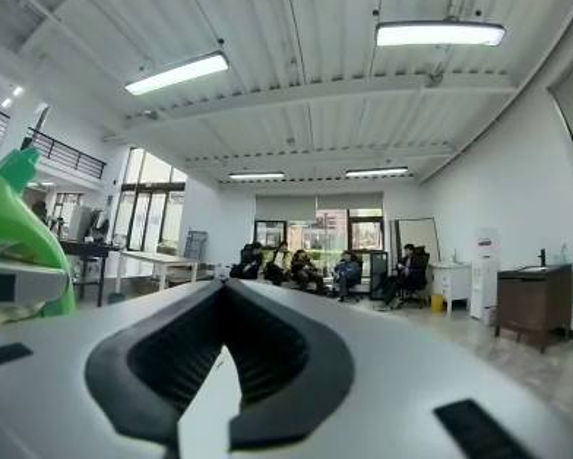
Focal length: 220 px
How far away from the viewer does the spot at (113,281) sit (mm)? It's about 3056 mm away.
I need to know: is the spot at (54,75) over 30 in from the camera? Yes.
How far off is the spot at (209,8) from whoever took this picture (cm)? Depth: 117.9 cm.
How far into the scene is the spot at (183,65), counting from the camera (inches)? Roughly 58.2 in from the viewpoint.
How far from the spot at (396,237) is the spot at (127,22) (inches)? Around 244.1 in, point to point.
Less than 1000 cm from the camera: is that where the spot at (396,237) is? Yes.
